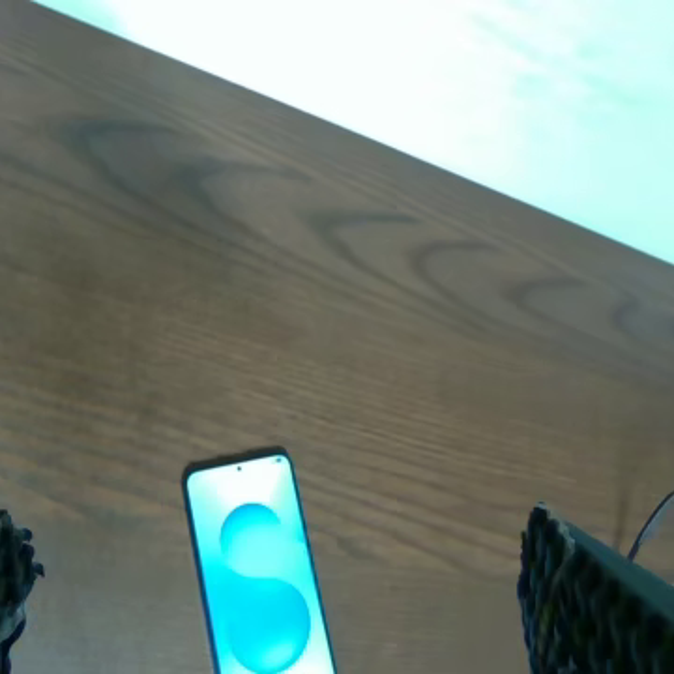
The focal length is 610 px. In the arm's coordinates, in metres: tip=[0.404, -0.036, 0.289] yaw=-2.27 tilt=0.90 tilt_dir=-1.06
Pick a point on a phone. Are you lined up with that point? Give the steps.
Phone: at (266, 620)
Spot straight below the gripper: (67, 563)
Gap right in the image ≈ 0.121 m
Gap up in the image ≈ -0.032 m
Image right, in the arm's axes = (cos(yaw), sin(yaw)) = (cos(-2.27), sin(-2.27)) = (-0.644, -0.765)
Image up, in the arm's axes = (-sin(yaw), cos(yaw)) = (0.765, -0.644)
Move = gap right · image right + gap up · image up = 0.121 · (-0.644, -0.765) + (-0.032) · (0.765, -0.644) = (-0.102, -0.072) m
New position = tip + move = (0.404, -0.036) + (-0.102, -0.072) = (0.302, -0.108) m
Distance to move = √((-0.102)² + (-0.072)²) = 0.125 m
Lined up (within 0.02 m)? 0.125 ≥ 0.02, so no
